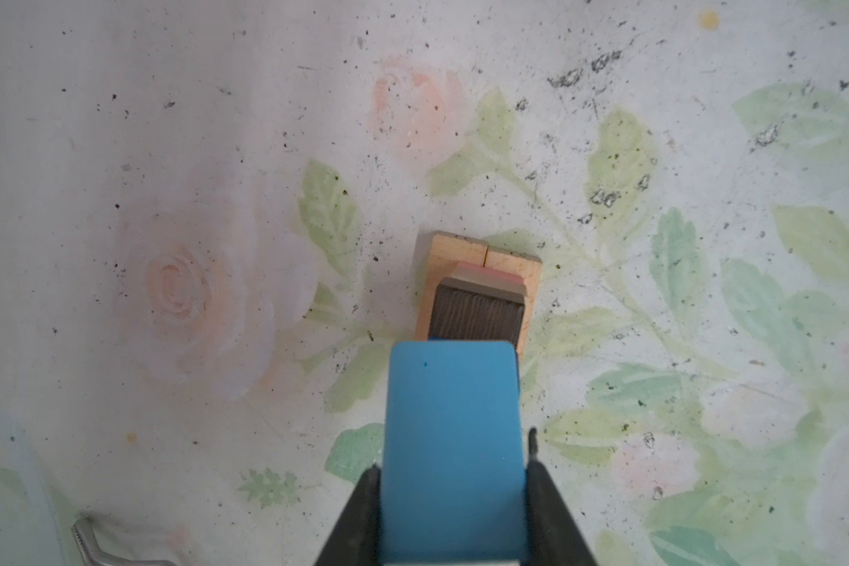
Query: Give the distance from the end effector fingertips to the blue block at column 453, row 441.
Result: 0.6 inches
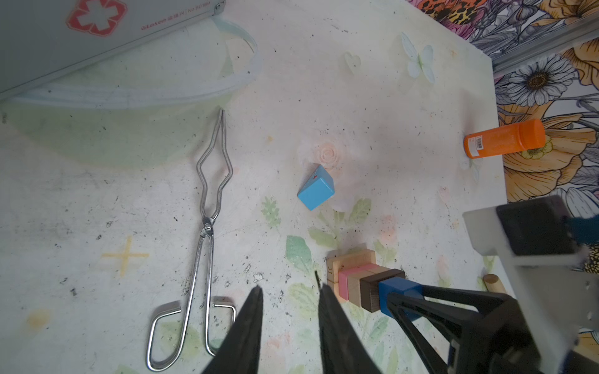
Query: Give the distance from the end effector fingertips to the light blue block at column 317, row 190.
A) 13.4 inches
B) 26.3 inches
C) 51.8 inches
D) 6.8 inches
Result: D
